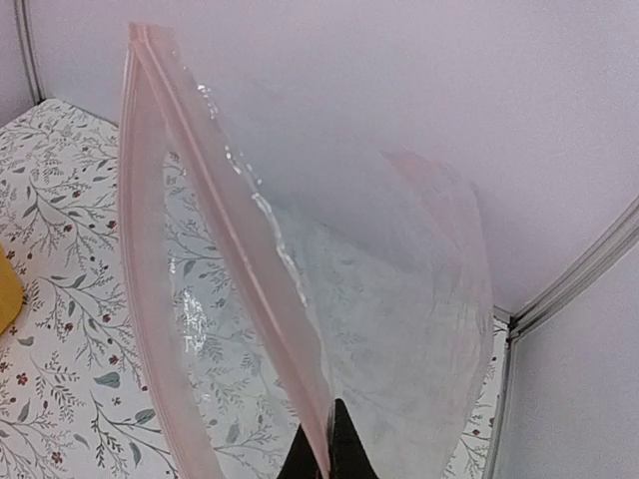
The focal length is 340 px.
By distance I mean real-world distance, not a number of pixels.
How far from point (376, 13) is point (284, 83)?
15.4 centimetres

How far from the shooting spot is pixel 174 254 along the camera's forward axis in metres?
0.423

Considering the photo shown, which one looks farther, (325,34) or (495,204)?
(495,204)

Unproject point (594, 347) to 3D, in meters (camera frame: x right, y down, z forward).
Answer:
(0.346, 0.140, 0.318)

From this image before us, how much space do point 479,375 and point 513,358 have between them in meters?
0.099

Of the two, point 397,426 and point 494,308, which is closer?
point 397,426

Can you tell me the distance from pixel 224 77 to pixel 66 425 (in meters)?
0.489

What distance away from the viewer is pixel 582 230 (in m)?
0.366

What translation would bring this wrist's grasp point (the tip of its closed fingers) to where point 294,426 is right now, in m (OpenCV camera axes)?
(-0.030, 0.153, 0.236)

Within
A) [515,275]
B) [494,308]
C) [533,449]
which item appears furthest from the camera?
[494,308]

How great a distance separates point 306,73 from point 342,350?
1.120 ft

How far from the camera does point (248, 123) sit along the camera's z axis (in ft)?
1.573

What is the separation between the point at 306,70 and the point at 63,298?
42.8 centimetres

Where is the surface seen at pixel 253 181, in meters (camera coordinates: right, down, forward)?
(-0.109, -0.090, 0.536)

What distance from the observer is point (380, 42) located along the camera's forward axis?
334 mm

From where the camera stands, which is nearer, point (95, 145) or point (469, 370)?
point (469, 370)

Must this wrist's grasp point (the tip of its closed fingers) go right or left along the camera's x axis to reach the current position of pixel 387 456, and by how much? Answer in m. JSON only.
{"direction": "right", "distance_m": 0.073}

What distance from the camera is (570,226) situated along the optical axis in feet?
1.219

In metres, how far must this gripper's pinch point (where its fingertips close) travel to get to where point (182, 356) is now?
0.312

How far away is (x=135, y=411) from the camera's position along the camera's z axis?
295 millimetres

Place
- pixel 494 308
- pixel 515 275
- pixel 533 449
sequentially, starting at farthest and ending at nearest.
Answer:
pixel 494 308
pixel 515 275
pixel 533 449

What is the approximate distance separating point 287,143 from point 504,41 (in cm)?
31.9

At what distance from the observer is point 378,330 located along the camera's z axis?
416mm

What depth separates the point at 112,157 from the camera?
20.71 inches

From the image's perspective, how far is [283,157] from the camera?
1.620 feet

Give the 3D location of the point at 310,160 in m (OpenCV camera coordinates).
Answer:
(-0.016, -0.110, 0.479)

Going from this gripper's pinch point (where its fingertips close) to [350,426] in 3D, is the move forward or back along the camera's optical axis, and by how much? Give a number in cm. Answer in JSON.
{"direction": "back", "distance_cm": 1.8}
